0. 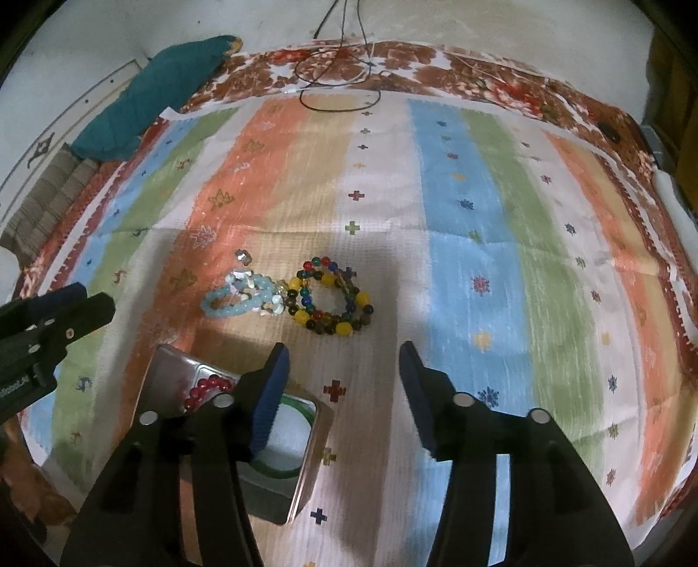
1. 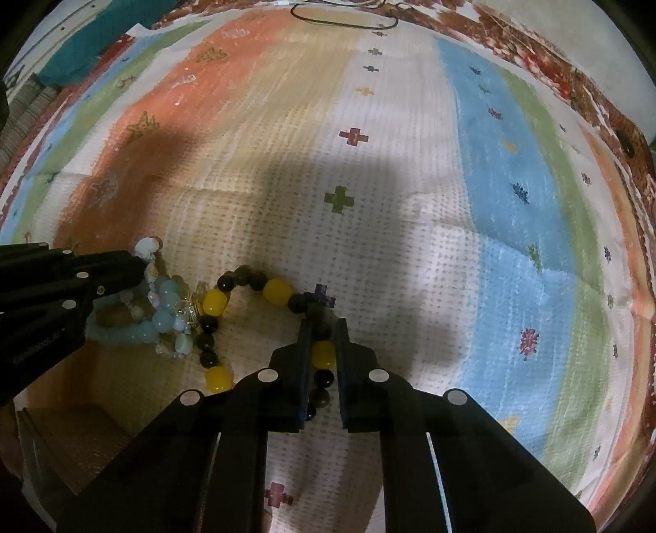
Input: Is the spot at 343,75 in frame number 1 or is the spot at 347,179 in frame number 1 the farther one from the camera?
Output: spot at 343,75 in frame number 1
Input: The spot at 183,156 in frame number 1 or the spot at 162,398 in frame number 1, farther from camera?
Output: spot at 183,156 in frame number 1
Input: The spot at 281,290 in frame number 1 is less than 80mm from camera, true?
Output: no
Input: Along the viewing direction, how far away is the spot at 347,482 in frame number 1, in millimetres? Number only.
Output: 94
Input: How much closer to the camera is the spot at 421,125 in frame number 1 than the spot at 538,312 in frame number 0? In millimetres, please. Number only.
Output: 72
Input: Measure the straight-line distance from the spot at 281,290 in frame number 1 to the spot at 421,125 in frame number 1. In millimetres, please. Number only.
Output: 162
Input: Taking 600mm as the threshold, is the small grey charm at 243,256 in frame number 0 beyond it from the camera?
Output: no
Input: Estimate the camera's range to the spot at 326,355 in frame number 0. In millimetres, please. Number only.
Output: 232
